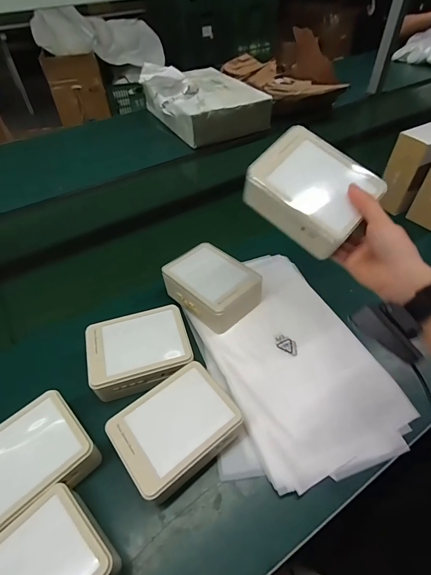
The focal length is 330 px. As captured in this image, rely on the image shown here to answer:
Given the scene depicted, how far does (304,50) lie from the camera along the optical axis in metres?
1.072

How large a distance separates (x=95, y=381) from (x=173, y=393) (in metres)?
0.106

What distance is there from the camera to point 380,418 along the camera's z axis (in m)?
0.434

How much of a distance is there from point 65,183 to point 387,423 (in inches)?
61.93

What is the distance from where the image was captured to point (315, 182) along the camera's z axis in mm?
389

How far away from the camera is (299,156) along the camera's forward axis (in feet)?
1.311

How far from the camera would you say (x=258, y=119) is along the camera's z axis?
984mm

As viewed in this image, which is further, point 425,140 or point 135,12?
point 135,12

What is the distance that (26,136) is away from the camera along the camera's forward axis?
5.574ft

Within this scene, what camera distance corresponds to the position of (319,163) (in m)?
0.396

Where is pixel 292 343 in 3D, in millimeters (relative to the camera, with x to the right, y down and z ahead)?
(117, 84, 497)

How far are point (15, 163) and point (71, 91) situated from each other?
3.220 feet

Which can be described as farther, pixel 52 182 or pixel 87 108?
pixel 87 108

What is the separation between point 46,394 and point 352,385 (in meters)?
0.404

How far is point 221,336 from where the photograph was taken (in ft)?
1.669

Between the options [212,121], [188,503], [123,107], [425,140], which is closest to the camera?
[188,503]

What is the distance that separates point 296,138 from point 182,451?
15.84 inches

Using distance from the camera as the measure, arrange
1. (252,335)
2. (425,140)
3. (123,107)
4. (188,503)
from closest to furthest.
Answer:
(188,503) < (252,335) < (425,140) < (123,107)

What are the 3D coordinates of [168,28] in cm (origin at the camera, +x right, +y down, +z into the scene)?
(-30.4, -168.1, 213.2)

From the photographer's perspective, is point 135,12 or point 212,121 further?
point 135,12

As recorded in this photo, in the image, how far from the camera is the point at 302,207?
0.377m

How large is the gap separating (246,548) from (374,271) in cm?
33.6

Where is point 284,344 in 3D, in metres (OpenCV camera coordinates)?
(0.104, 0.086, 0.497)
